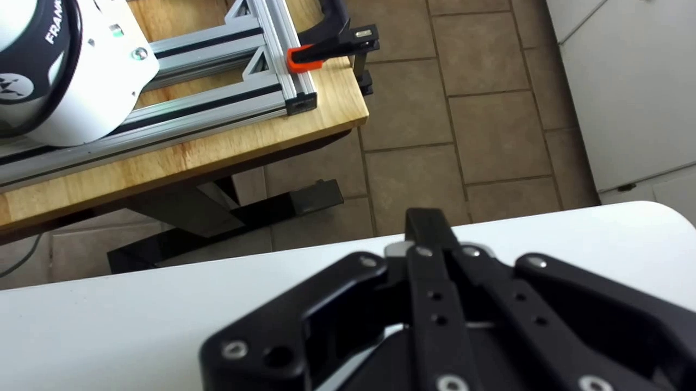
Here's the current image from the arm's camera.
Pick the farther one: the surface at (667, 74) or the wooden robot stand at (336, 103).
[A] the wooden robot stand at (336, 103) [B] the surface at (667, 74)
[B] the surface at (667, 74)
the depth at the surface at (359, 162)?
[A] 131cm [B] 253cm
[A] 131cm
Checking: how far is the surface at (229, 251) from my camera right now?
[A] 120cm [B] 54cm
[A] 120cm
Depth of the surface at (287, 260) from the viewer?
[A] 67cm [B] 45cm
[B] 45cm
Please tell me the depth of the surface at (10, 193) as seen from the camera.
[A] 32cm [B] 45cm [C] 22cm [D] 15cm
[B] 45cm
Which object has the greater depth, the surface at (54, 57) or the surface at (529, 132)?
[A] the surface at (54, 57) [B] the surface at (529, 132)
[B] the surface at (529, 132)
